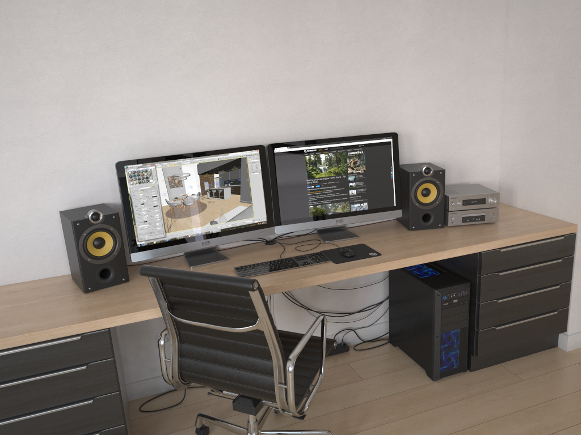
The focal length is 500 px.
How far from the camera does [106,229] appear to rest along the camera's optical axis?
217 cm

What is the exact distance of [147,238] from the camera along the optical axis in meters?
2.32

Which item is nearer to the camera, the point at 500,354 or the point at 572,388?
the point at 572,388

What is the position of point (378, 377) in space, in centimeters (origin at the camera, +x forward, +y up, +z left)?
(273, -87, -48)

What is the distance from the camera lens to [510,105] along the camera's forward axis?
3003mm

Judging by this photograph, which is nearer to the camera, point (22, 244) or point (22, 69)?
point (22, 69)

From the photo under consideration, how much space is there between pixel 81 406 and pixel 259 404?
0.70 metres

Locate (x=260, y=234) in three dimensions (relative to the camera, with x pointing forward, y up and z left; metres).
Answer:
(2.55, -0.09, 0.15)

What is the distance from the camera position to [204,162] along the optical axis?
94.0 inches

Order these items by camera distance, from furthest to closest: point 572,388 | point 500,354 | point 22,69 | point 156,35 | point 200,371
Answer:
point 500,354 > point 572,388 > point 156,35 > point 22,69 > point 200,371

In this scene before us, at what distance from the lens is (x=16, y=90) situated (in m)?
2.17

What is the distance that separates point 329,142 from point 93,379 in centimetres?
154

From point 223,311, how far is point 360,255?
2.89ft

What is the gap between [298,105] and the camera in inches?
103

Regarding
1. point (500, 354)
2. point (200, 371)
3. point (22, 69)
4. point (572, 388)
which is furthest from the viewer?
point (500, 354)

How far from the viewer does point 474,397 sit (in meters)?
2.52

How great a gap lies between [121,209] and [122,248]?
28cm

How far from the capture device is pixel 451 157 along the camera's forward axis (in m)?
3.02

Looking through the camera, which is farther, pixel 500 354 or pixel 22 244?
pixel 500 354

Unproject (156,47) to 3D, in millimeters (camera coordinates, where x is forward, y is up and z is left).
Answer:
(2317, 785, 618)

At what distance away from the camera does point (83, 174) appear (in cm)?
234

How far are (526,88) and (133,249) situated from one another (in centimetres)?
232

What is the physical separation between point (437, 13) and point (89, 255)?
7.22ft
